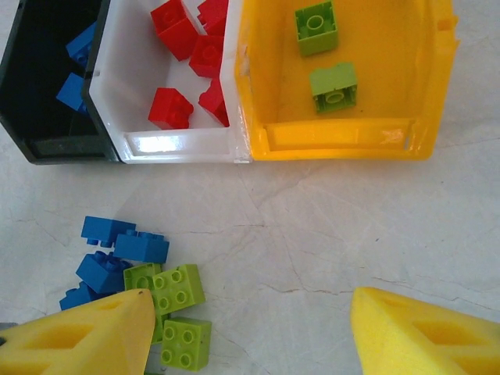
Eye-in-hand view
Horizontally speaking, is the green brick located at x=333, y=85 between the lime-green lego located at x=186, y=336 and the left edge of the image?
no
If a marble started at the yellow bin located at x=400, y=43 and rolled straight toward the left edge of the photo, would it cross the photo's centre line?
yes
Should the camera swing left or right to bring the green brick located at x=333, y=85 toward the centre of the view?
right
